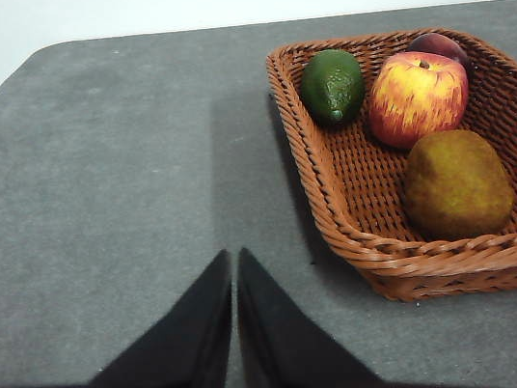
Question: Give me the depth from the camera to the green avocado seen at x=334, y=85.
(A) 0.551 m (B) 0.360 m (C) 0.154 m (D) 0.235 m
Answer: (B) 0.360 m

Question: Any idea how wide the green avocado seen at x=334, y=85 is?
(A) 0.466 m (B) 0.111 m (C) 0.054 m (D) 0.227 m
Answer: (C) 0.054 m

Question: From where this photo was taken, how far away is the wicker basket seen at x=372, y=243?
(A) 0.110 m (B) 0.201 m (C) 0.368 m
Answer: (B) 0.201 m

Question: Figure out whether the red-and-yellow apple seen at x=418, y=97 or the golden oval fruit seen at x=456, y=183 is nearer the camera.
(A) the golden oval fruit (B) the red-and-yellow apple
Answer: (A) the golden oval fruit

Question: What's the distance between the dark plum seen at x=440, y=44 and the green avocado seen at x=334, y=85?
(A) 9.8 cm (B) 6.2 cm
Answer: (A) 9.8 cm

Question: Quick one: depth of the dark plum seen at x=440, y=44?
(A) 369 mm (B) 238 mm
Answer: (A) 369 mm

